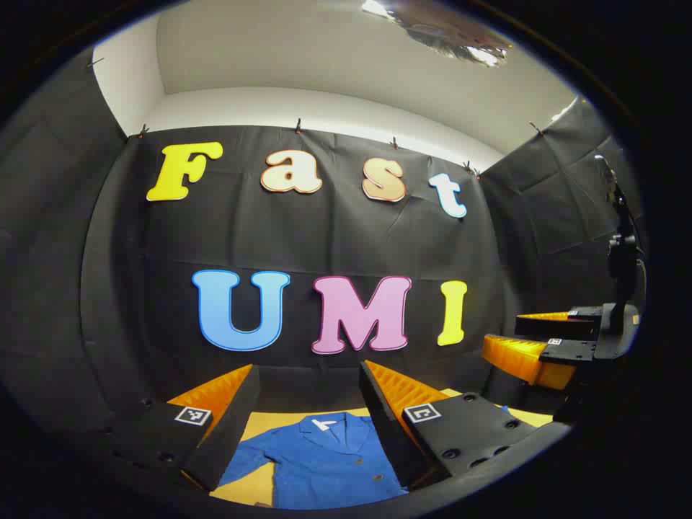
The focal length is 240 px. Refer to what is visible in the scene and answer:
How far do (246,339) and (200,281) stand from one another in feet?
0.74

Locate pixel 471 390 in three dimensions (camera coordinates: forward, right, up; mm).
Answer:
(627, 494, -526)

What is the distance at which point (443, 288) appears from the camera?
0.73 meters

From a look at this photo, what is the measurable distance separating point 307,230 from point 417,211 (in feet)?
1.27

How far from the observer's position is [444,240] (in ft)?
2.52

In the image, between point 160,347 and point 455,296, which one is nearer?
point 160,347

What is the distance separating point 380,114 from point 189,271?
3.764 feet

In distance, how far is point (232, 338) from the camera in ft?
1.78

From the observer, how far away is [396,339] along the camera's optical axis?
2.225 ft

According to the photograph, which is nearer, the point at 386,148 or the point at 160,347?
the point at 160,347

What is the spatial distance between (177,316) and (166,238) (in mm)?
267

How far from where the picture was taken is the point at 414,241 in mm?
737

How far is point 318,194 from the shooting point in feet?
2.17

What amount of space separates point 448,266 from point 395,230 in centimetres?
24.8

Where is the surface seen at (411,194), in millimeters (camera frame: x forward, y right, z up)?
(756, 235, 256)

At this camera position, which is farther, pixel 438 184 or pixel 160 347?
pixel 438 184

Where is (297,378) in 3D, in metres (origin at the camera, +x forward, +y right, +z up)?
(0.588, -0.130, -0.400)

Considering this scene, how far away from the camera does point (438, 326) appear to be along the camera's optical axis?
28.51 inches

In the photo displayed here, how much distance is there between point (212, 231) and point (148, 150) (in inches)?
20.04

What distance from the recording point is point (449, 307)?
2.381 feet

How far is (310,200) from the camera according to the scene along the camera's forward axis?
0.65 m
